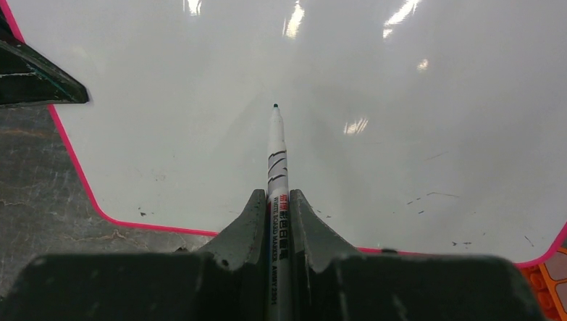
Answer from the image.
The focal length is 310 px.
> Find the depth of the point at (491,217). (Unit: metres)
approximately 0.248 metres
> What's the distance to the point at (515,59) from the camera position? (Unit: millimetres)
approximately 183 millimetres
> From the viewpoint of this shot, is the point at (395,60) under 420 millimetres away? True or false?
true
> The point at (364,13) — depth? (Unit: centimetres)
approximately 18.3 centimetres
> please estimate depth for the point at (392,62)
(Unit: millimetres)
approximately 195 millimetres
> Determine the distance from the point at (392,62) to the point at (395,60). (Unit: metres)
approximately 0.002 metres
